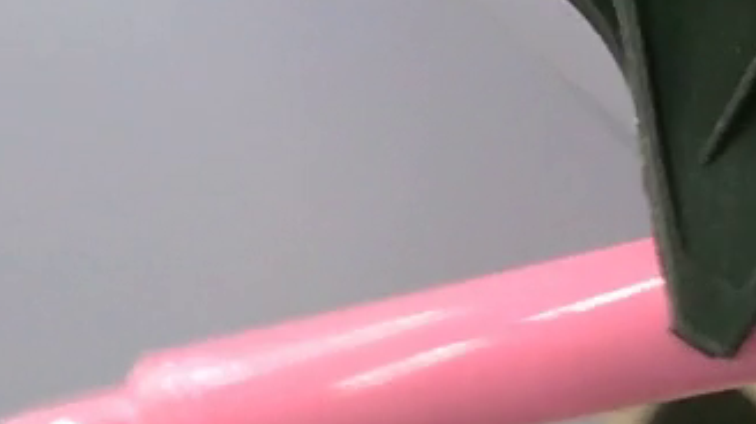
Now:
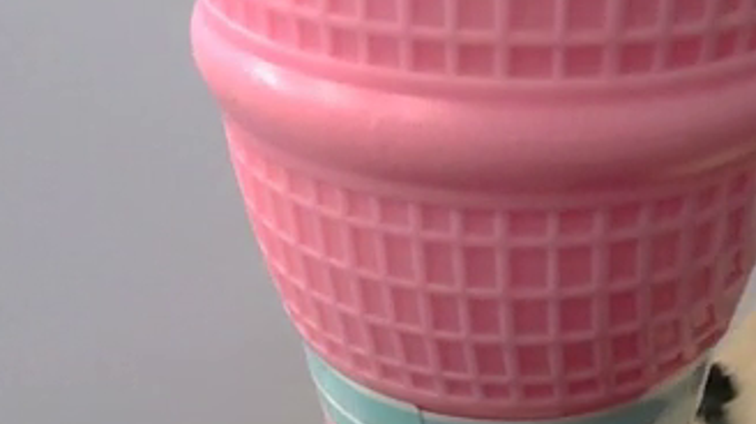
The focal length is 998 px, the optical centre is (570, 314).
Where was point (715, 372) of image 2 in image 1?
hidden
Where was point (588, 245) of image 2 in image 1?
moved
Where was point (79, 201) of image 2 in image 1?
out of view
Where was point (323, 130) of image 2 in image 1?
moved
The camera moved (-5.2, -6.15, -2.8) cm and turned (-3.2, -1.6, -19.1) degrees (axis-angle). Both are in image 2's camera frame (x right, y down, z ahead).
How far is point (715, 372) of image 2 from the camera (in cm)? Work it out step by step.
Same point in image 1: hidden, so can't triangulate
Depth: about 96.3 cm
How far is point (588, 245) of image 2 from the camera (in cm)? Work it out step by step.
Same point in image 1: it moved, so can't triangulate
Depth: about 6.4 cm
